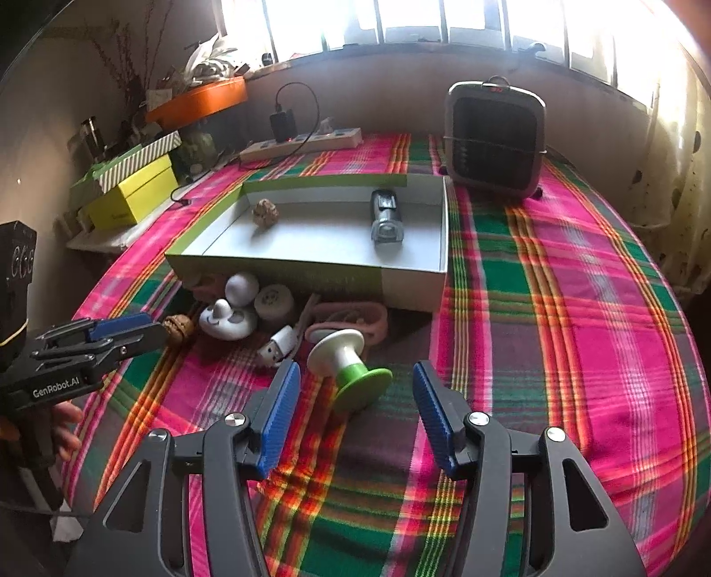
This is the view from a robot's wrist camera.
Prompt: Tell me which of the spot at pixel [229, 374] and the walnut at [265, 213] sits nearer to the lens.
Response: spot at pixel [229, 374]

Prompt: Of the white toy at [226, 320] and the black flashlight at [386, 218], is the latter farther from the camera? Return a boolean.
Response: true

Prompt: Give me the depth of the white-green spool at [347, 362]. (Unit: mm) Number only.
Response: 129

